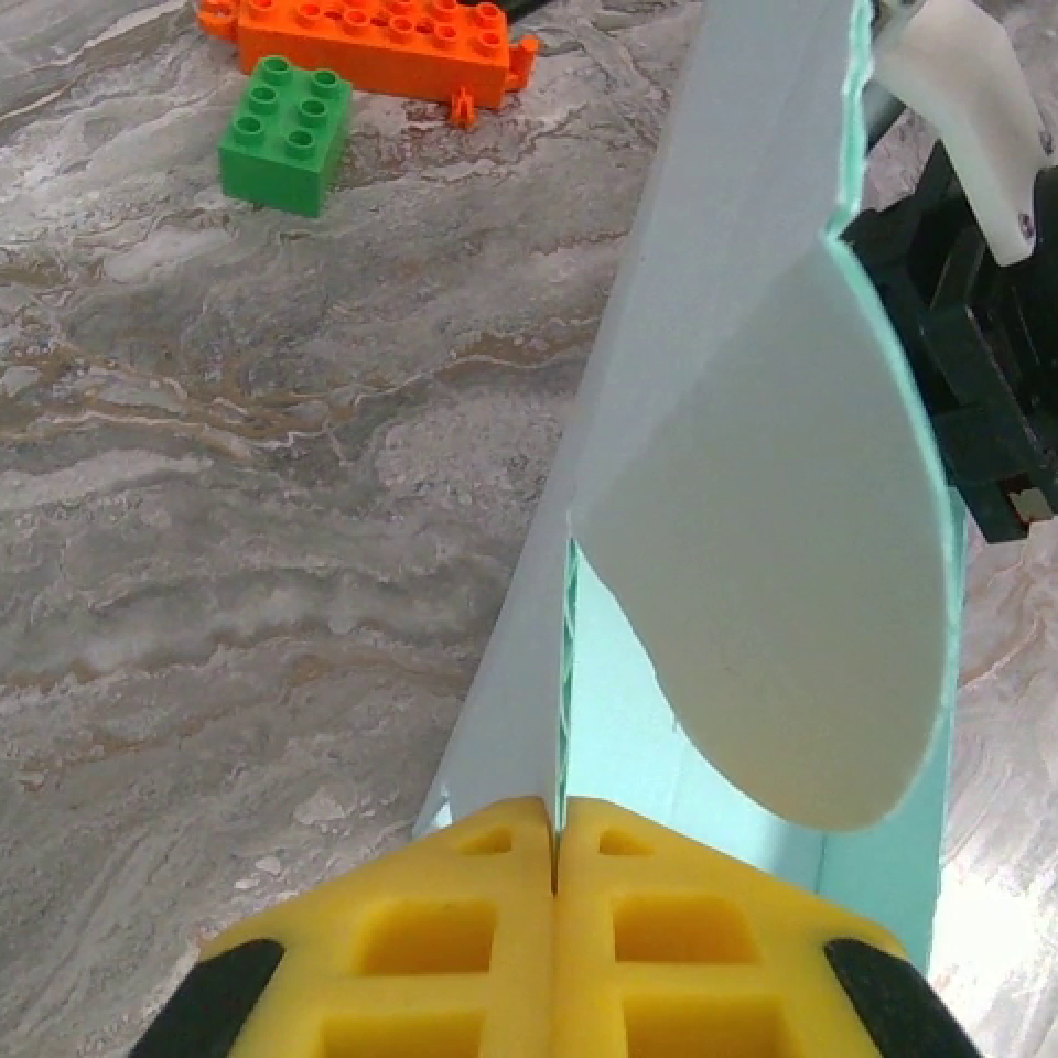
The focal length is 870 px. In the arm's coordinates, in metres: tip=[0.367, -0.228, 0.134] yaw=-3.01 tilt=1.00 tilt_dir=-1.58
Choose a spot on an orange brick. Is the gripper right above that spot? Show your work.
Orange brick: pixel (375, 31)
Where the gripper would land: (444, 953)
Offset right in the picture ~ -0.045 m
Offset up in the picture ~ 0.295 m
Picture right, in the arm's axes = (cos(yaw), sin(yaw)) = (cos(-3.01), sin(-3.01)) = (-0.991, -0.131)
Picture up, in the arm's axes = (-sin(yaw), cos(yaw)) = (0.131, -0.991)
Move = offset right * picture right + offset up * picture up = -0.045 * (-0.991, -0.131) + 0.295 * (0.131, -0.991) = (0.083, -0.286) m
Target = tip + move = (0.367, -0.228) + (0.083, -0.286) = (0.450, -0.514) m
Length of the move = sqrt(0.083**2 + (-0.286)**2) = 0.298 m
Lined up (within 0.02 m)? 0.298 >= 0.02, so no
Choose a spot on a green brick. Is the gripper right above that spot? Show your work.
Green brick: pixel (287, 135)
Where the gripper would land: (444, 953)
Offset right in the picture ~ -0.065 m
Offset up in the picture ~ 0.226 m
Picture right, in the arm's axes = (cos(yaw), sin(yaw)) = (cos(-3.01), sin(-3.01)) = (-0.991, -0.131)
Picture up, in the arm's axes = (-sin(yaw), cos(yaw)) = (0.131, -0.991)
Move = offset right * picture right + offset up * picture up = -0.065 * (-0.991, -0.131) + 0.226 * (0.131, -0.991) = (0.094, -0.215) m
Target = tip + move = (0.367, -0.228) + (0.094, -0.215) = (0.461, -0.443) m
Length of the move = sqrt(0.094**2 + (-0.215)**2) = 0.235 m
Lined up (within 0.02 m)? 0.235 >= 0.02, so no
